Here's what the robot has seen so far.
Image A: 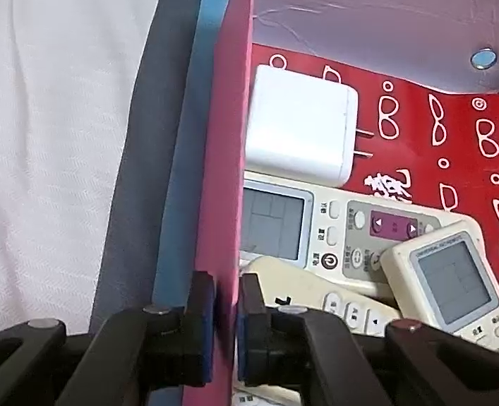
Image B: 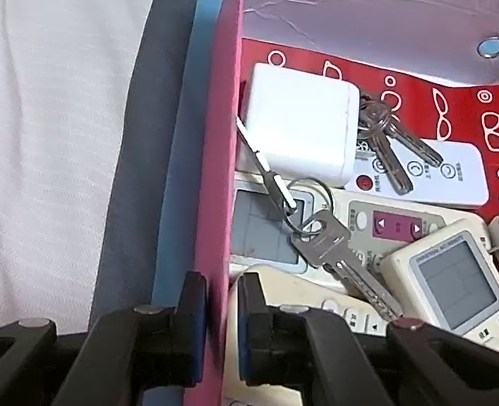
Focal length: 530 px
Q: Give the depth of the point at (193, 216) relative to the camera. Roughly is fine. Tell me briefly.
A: Roughly 262 mm from the viewpoint.
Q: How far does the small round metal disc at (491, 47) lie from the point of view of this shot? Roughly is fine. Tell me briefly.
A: Roughly 294 mm.
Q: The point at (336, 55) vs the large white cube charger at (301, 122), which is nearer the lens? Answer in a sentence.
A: The nearer one is the large white cube charger at (301, 122).
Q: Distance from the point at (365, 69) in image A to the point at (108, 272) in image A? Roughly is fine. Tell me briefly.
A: About 196 mm.
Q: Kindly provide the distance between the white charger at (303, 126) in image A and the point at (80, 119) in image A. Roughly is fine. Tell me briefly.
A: Close to 121 mm.
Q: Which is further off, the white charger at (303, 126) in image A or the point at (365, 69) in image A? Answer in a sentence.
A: The point at (365, 69) in image A is more distant.
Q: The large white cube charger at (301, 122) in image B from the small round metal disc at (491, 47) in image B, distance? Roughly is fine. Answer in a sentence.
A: I get 146 mm.
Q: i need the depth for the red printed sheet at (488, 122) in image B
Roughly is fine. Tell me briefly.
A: Roughly 297 mm from the viewpoint.
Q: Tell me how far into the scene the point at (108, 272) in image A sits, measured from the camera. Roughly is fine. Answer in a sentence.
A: It's about 246 mm away.
